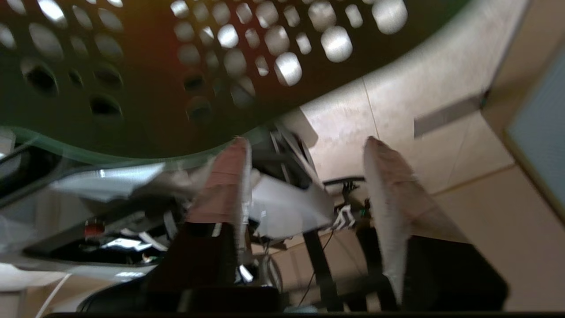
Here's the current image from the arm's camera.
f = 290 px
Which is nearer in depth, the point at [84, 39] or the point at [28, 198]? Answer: The point at [84, 39]
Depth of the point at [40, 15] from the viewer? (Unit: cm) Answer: Approx. 20.3 centimeters
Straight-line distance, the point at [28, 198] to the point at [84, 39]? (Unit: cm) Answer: Approx. 23.4 centimeters
